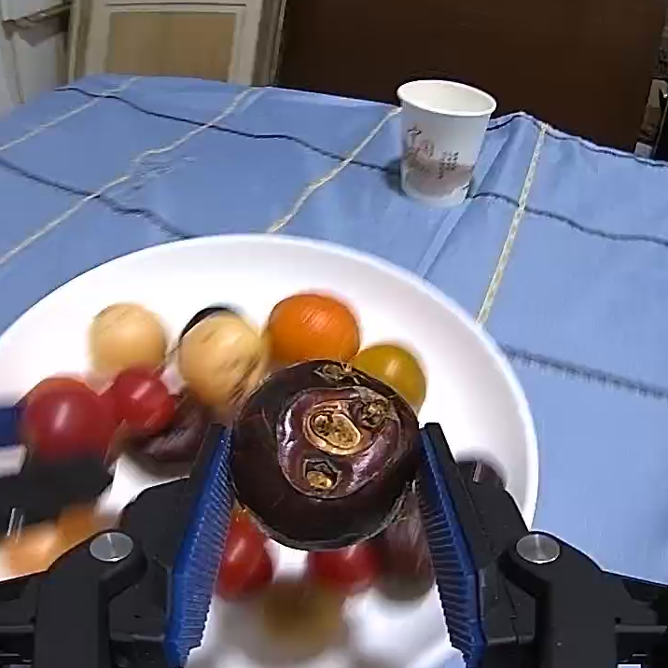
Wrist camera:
Input: To centre the red tomato at [139, 397] in a zoomed-in view, which direction should the view window pan, left or right?
Output: Left.
Input: Which way, left or right in the image, would the red tomato at [139, 397] be shoved if the dark purple-brown fruit at [326, 452] were pushed straight into it?
Output: Left.
